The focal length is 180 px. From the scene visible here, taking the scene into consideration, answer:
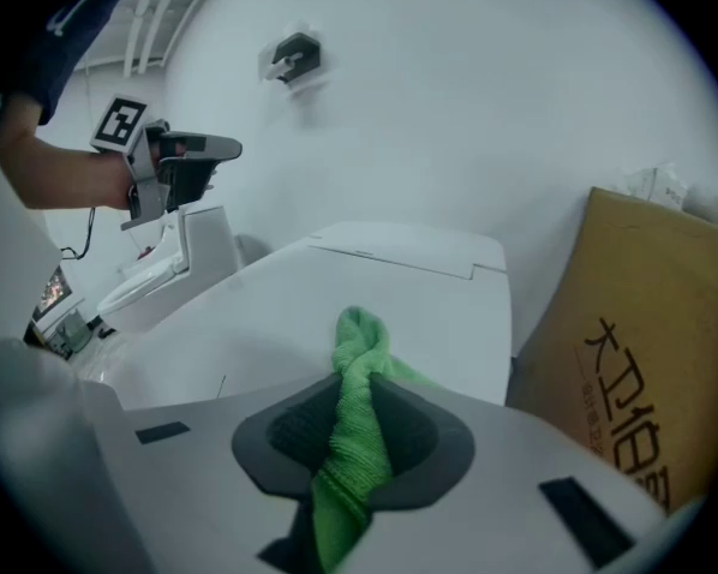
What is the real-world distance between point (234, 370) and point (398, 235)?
0.351 m

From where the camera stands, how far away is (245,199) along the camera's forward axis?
838mm

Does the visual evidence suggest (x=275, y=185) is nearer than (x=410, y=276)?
No

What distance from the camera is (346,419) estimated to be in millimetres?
93

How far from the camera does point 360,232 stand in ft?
1.328

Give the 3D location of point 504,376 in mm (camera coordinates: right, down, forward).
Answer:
(112, 70, 110)

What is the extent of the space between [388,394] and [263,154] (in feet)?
3.125

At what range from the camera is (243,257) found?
3.746ft

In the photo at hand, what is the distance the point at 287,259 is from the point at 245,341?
0.188 metres

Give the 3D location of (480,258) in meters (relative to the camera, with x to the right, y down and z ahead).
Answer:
(0.196, -0.044, 0.258)

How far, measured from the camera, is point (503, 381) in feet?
0.353

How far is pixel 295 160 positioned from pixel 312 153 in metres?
0.090

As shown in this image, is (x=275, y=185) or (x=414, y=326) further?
(x=275, y=185)

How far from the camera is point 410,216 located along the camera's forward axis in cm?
50.5

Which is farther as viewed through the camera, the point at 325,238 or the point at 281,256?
the point at 325,238

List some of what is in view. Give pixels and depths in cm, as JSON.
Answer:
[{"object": "cloth", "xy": [359, 347], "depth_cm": 12.1}]

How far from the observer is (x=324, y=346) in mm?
157

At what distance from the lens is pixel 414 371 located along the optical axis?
0.118 metres
